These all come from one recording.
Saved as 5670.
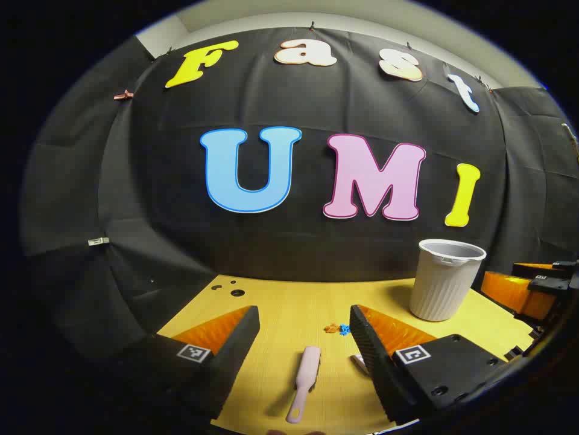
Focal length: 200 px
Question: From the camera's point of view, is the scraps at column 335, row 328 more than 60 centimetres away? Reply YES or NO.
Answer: NO

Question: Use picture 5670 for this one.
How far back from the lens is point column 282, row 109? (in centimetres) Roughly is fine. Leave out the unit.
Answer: 54

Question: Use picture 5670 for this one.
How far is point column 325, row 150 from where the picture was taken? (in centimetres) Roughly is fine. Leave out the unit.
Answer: 57

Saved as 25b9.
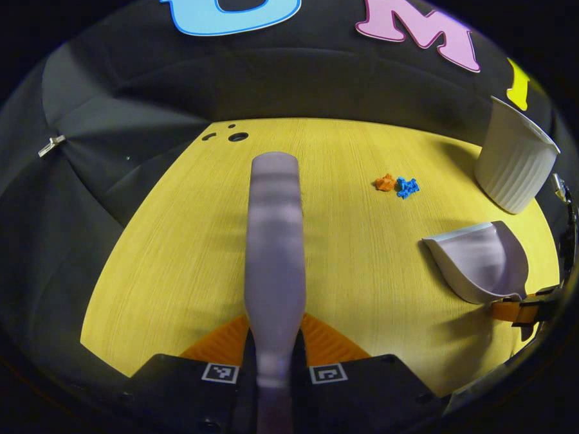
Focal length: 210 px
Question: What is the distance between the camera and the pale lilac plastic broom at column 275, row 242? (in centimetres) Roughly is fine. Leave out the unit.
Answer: 12

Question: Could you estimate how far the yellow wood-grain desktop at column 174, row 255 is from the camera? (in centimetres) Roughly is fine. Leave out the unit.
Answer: 26

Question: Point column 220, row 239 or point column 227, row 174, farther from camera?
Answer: point column 227, row 174

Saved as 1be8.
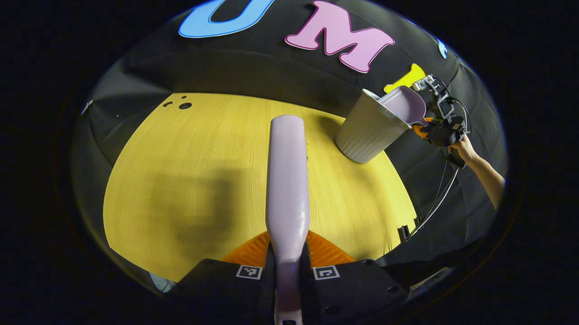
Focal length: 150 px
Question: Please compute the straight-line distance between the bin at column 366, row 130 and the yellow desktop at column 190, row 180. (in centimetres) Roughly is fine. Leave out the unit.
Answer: 51

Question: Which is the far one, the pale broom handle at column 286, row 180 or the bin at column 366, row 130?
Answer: bin

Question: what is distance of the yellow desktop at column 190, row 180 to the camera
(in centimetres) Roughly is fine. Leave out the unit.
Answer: 27

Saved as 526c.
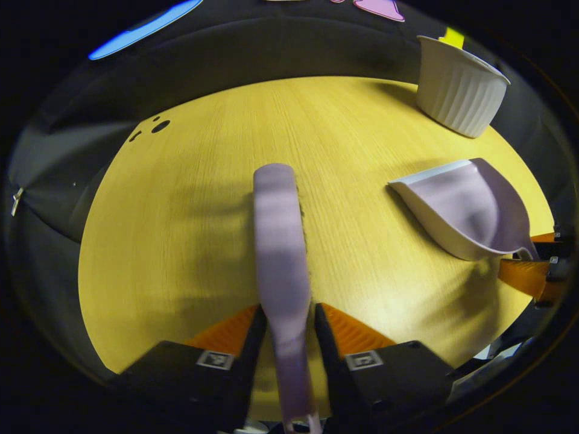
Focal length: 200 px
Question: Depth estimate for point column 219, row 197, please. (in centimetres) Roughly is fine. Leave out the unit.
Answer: 22

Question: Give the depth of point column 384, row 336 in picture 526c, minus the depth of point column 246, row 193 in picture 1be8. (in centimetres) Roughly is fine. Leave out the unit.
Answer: -22

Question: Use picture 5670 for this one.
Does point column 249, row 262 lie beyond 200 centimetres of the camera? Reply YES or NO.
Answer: NO

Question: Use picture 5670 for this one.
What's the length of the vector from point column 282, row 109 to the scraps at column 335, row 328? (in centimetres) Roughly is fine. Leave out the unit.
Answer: 76

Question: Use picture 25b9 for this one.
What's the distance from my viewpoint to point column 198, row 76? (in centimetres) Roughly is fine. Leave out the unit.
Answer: 36

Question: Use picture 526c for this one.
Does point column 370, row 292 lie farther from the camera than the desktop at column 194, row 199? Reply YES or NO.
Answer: NO

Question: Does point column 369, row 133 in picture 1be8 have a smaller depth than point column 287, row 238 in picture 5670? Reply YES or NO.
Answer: YES

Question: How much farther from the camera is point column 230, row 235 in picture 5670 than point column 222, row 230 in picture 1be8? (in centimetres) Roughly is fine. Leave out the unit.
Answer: 43

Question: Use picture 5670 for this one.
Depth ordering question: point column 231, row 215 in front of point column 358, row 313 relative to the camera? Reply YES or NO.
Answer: NO

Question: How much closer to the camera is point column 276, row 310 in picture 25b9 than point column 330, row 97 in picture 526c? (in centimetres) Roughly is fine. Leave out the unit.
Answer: 22

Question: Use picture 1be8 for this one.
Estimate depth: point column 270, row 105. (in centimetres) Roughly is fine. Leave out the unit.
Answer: 57

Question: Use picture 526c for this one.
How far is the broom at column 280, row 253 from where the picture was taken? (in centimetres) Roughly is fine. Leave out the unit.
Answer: 13

